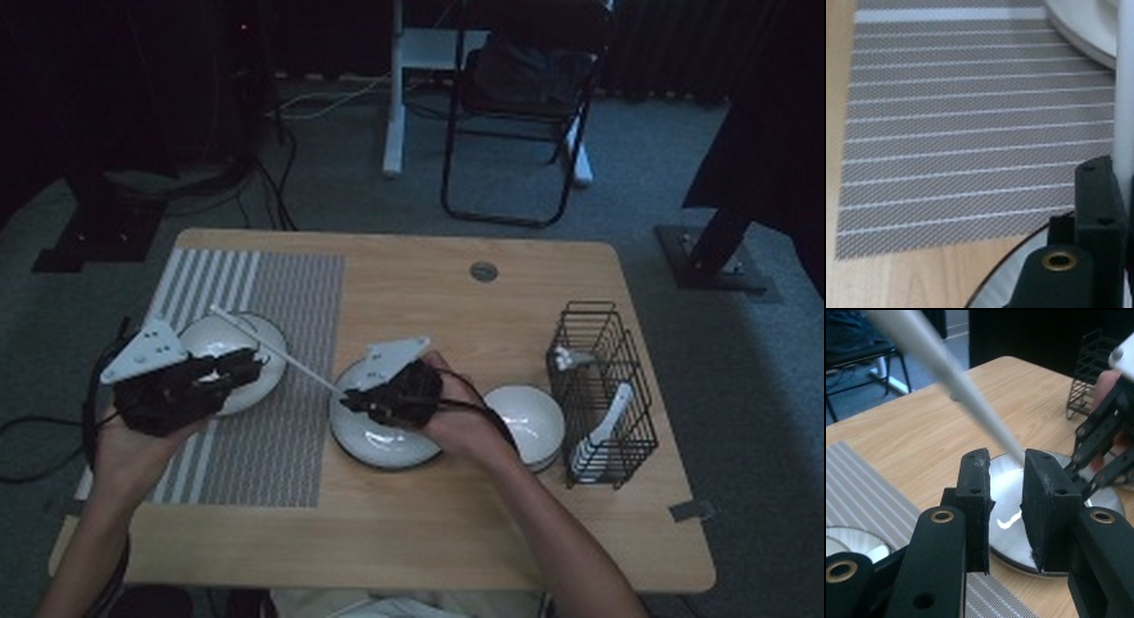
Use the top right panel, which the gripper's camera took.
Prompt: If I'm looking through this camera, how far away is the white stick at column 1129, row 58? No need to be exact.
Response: Looks like 9 cm.

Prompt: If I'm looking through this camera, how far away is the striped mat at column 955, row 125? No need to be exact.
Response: Looks like 24 cm.

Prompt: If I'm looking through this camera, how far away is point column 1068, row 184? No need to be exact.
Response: Looks like 22 cm.

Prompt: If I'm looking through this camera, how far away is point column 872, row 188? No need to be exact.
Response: Looks like 22 cm.

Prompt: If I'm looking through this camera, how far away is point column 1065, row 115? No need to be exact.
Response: Looks like 24 cm.

